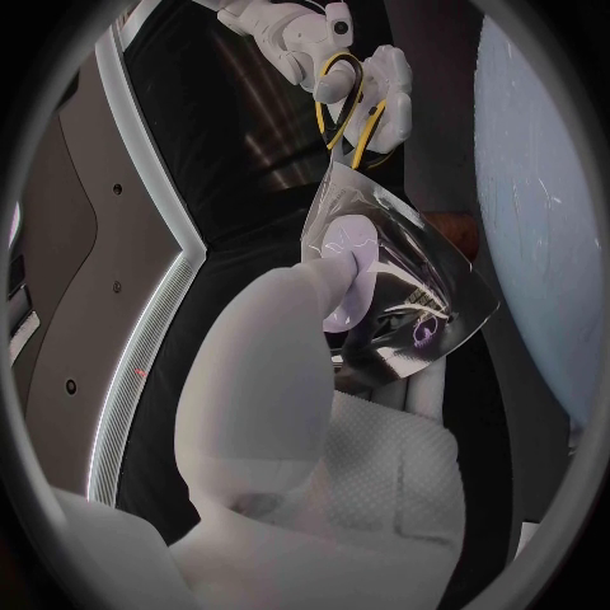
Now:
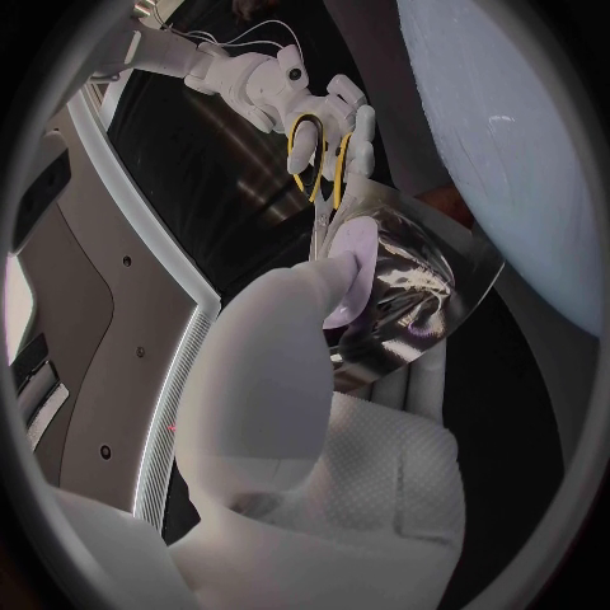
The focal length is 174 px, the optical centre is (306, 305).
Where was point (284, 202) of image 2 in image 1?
[288, 171]
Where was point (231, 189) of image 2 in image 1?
[237, 142]
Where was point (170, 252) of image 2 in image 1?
[164, 190]
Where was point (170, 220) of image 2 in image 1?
[169, 157]
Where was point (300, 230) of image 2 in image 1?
[299, 204]
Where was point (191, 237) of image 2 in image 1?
[187, 179]
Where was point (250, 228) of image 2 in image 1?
[250, 186]
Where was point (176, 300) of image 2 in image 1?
[160, 241]
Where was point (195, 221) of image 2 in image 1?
[194, 164]
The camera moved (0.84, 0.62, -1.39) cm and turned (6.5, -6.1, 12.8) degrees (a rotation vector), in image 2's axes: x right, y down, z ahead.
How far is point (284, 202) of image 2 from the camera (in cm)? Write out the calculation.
Same point in image 1: (288, 171)
Lens distortion: too large to triangulate
Estimated depth ~ 108.8 cm
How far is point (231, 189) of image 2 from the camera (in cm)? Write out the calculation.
Same point in image 1: (237, 142)
Lens distortion: too large to triangulate
Estimated depth ~ 104.5 cm
